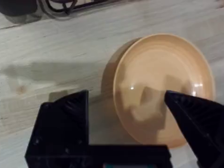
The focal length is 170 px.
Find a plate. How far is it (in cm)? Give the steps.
Position in the image: (160, 88)
Edges: (128, 132), (187, 40)
Span in pixels = √((187 - 128)² + (132 - 40)²) = 109 px
Actual span ≈ 17.2 cm
Depth = focal length · actual span / span in pixels = 170 · 17.2 / 109 = 26.8 cm
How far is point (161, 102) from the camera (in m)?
0.276
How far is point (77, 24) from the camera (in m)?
0.253
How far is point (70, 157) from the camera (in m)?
0.105
